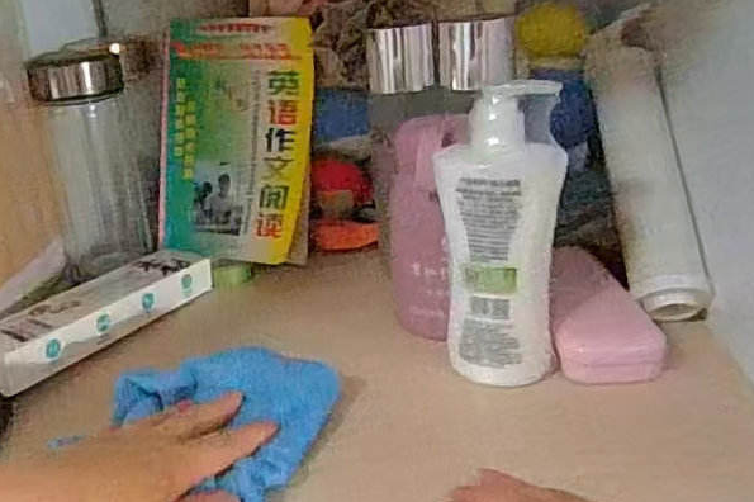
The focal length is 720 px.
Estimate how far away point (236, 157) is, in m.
0.584
